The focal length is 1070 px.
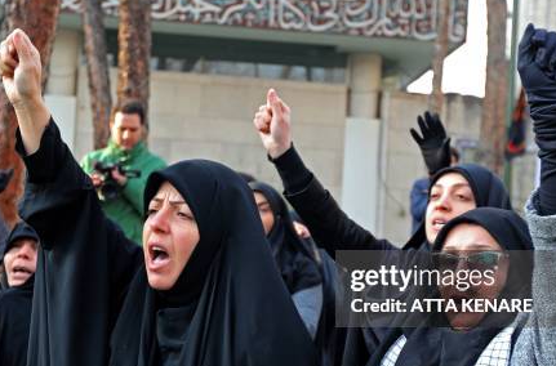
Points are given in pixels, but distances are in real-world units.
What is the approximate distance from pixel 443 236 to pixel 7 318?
5.26ft

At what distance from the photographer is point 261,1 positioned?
10.5 metres

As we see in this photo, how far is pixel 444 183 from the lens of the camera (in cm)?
322

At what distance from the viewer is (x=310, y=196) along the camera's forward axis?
3.15 meters

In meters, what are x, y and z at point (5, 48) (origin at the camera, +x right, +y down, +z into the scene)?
(-0.61, -0.30, 2.37)

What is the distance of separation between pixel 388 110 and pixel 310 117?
33.5 inches

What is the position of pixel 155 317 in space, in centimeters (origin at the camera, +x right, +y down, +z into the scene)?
(-28, 31, 246)

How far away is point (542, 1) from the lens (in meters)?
9.00

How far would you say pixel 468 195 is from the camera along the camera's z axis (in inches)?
125

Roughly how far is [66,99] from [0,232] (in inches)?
284

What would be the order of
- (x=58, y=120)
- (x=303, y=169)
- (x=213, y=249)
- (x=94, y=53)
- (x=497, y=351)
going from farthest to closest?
(x=58, y=120), (x=94, y=53), (x=303, y=169), (x=213, y=249), (x=497, y=351)

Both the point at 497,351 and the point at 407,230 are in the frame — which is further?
the point at 407,230

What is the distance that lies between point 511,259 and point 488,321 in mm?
155

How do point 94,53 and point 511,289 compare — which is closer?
point 511,289

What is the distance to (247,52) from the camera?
38.1 ft

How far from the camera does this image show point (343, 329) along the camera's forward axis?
3.53 m

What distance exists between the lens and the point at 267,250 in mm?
2460

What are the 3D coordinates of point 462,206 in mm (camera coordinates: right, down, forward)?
(544, 71, 3155)

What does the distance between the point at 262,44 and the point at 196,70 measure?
0.77 meters

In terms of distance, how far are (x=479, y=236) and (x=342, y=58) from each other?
381 inches

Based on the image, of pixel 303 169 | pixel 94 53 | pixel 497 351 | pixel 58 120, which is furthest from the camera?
pixel 58 120

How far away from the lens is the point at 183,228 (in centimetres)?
242
